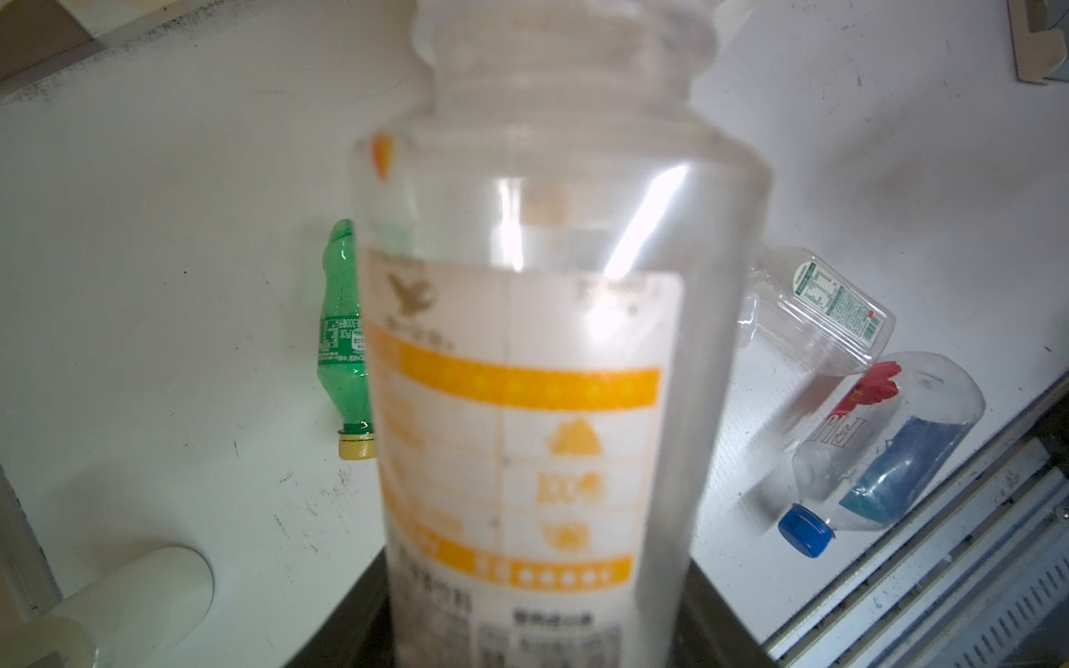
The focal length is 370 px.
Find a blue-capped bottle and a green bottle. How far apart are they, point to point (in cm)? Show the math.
Blue-capped bottle: pixel (877, 448), depth: about 27.6 cm
Green bottle: pixel (343, 374), depth: about 25.4 cm
Difference in the image plane: about 38.9 cm
Depth difference = 27.6 - 25.4 = 2.2 cm
Distance = sqrt(difference in the image plane^2 + depth difference^2) = sqrt(38.9^2 + 2.2^2) = 39.0 cm
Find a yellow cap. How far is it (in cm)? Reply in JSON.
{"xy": [354, 443], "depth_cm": 26.1}
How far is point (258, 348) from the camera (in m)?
0.30
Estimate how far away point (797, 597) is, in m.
0.32
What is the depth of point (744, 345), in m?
0.34
